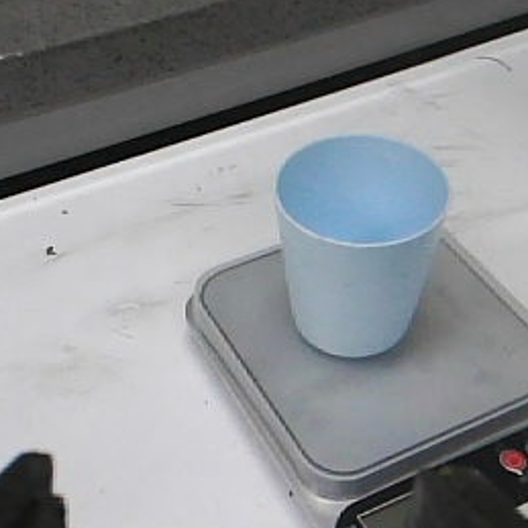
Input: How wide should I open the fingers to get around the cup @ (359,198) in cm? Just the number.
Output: 6.2
